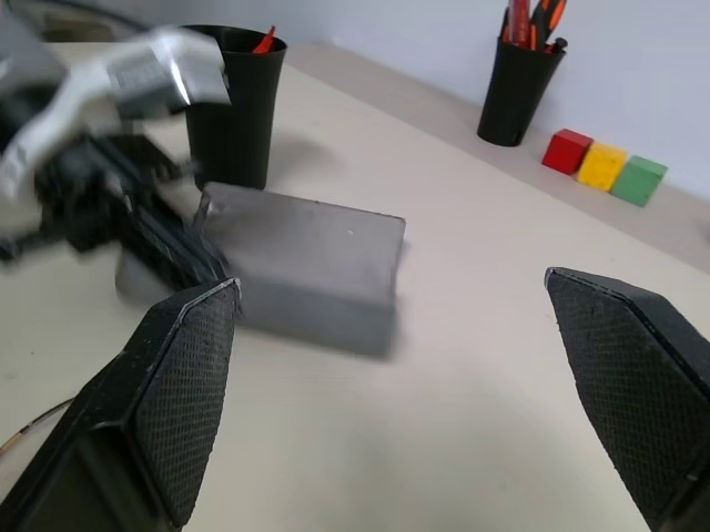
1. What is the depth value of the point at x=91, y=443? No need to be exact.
The camera is 5 centimeters from the point at x=91, y=443.
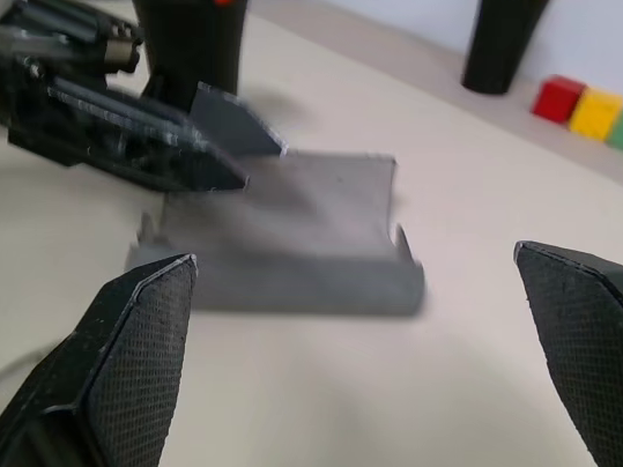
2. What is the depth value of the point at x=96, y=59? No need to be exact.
The camera is 18 centimeters from the point at x=96, y=59.
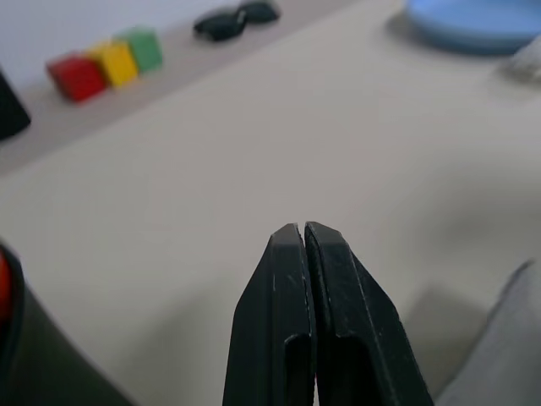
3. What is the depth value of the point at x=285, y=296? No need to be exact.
The camera is 6 centimeters from the point at x=285, y=296.
